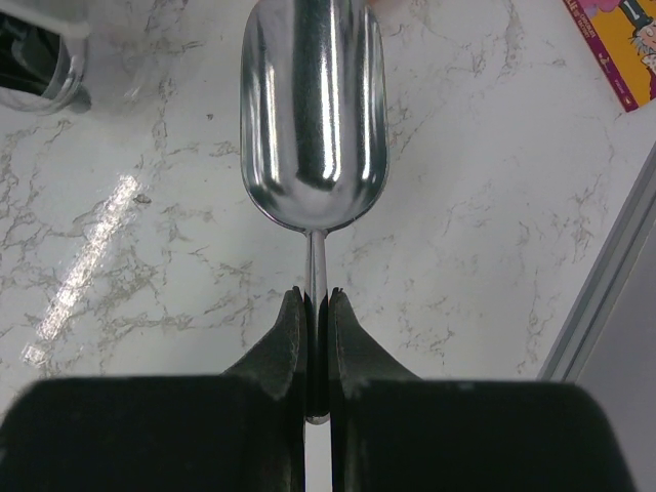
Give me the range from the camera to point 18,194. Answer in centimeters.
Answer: 29.3
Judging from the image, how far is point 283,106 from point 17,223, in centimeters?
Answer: 26.7
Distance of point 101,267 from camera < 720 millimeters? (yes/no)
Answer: yes
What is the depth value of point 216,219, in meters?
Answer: 0.310
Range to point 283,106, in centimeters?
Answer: 13.7
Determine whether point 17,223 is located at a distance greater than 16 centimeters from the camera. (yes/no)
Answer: yes
